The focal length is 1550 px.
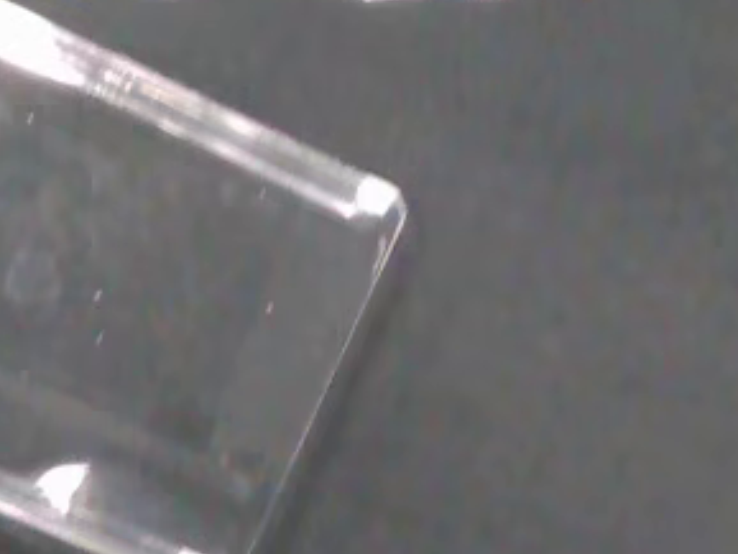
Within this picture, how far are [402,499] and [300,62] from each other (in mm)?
104

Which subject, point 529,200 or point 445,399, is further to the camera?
point 529,200

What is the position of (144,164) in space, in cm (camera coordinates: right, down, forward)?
(-4.7, -2.3, 33.5)

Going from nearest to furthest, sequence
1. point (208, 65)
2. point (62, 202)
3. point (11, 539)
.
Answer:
point (11, 539) → point (62, 202) → point (208, 65)

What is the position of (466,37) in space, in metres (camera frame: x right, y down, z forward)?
(0.023, -0.056, 0.369)

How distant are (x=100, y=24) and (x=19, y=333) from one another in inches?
2.97

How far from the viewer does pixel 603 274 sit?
1.146 ft

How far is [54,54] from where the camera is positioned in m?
0.34

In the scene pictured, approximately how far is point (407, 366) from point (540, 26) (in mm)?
97

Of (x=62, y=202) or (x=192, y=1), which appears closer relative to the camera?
(x=62, y=202)

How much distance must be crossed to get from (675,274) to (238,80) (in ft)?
0.35

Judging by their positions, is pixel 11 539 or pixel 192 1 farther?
pixel 192 1

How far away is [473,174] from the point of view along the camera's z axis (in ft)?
1.16

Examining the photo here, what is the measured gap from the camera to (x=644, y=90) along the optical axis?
373 millimetres

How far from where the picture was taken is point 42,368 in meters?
0.31

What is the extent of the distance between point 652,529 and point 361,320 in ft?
0.25

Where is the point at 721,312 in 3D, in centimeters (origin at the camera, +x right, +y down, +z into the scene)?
(8.0, 0.8, 35.1)

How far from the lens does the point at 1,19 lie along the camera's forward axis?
1.123ft

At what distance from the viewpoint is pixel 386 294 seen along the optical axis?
0.34 metres

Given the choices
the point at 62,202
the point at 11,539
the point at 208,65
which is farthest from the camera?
the point at 208,65

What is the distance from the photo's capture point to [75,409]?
310mm

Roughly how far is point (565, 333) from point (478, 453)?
1.42 inches

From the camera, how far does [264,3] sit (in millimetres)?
360
